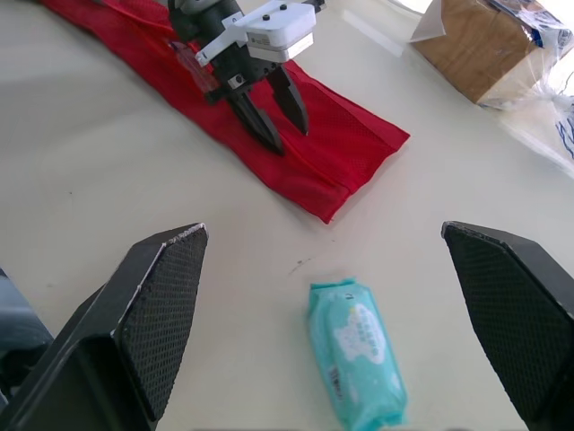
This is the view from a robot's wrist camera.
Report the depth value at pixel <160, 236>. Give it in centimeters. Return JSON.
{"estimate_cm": 8}
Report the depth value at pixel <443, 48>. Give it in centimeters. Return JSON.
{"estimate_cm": 54}
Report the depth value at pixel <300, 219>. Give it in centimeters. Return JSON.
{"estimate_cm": 30}
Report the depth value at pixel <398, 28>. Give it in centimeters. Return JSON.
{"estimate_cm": 61}
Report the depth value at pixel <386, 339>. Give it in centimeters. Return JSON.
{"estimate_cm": 22}
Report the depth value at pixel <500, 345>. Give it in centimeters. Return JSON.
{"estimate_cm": 7}
